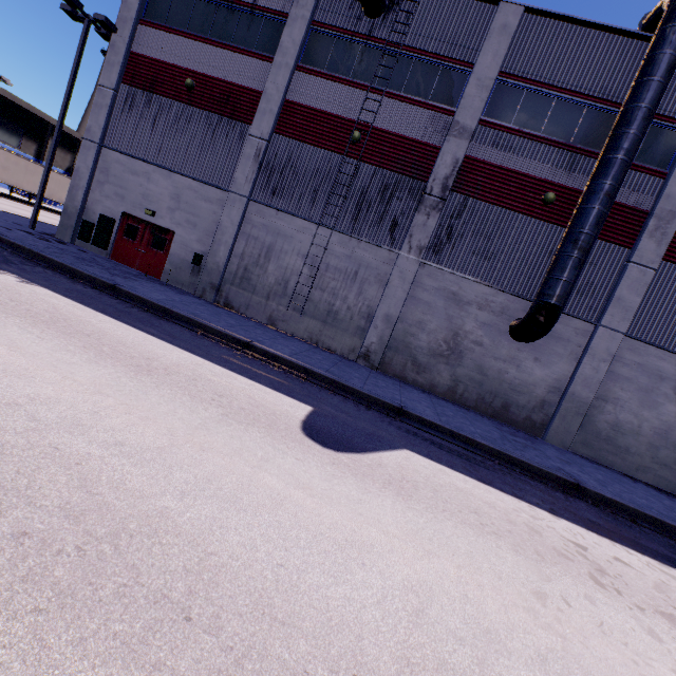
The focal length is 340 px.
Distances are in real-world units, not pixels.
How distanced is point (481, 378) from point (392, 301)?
479cm

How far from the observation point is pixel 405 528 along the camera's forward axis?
453 centimetres

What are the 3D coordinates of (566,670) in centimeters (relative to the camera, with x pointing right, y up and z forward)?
(221, -322, 327)

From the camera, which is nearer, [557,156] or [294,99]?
[557,156]

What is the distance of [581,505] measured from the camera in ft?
27.1

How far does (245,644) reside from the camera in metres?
2.42

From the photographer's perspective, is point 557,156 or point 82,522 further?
point 557,156

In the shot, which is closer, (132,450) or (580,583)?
(132,450)

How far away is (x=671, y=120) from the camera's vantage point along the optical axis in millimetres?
12227

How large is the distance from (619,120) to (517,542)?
13496mm

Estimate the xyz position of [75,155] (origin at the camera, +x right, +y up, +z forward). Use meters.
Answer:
(-38.42, 26.67, 49.47)

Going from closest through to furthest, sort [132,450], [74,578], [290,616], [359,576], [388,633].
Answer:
1. [74,578]
2. [290,616]
3. [388,633]
4. [359,576]
5. [132,450]

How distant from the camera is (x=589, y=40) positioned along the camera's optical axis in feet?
41.1

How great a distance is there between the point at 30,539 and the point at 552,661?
4.79m

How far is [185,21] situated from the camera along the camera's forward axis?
15.3 metres

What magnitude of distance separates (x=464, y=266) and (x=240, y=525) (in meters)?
12.8

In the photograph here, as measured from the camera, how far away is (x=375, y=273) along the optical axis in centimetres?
1428

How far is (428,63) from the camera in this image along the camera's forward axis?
1364 centimetres

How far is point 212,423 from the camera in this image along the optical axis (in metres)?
5.32

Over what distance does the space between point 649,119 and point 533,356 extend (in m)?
8.41

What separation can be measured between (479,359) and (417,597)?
11.6m

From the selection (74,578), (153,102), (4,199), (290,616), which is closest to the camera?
(74,578)

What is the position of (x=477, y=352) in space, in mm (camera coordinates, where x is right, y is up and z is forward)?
(5693, -580, 13750)
